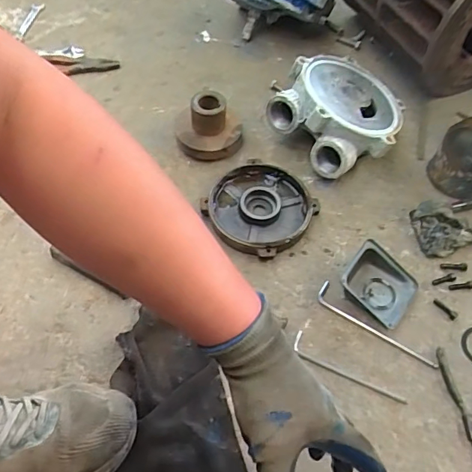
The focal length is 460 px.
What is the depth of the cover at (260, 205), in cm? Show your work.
Edges: (225, 173), (295, 244)
Physical size ≈ 16.0 cm
Size in pixels = √((295 - 225)² + (244 - 173)²) = 100 px
Depth = focal length · physical size / size in pixels = 460 · 16.0 / 100 = 73.6 cm
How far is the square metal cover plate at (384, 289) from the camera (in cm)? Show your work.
Edges: (351, 262), (407, 310)
Physical size ≈ 10.7 cm
Size in pixels = √((407 - 351)² + (310 - 262)²) = 74 px
Depth = focal length · physical size / size in pixels = 460 · 10.7 / 74 = 66.5 cm
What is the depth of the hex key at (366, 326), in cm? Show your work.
Edges: (323, 284), (433, 368)
Physical size ≈ 19.0 cm
Size in pixels = √((433 - 323)² + (368 - 284)²) = 138 px
Depth = focal length · physical size / size in pixels = 460 · 19.0 / 138 = 63.3 cm
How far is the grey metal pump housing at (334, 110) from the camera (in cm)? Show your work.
Edges: (295, 59), (386, 152)
Physical size ≈ 23.3 cm
Size in pixels = √((386 - 295)² + (152 - 59)²) = 130 px
Depth = focal length · physical size / size in pixels = 460 · 23.3 / 130 = 82.4 cm
